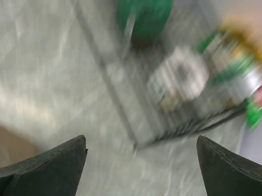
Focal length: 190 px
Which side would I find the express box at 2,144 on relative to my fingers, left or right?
left
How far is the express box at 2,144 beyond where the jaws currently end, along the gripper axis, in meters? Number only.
0.11
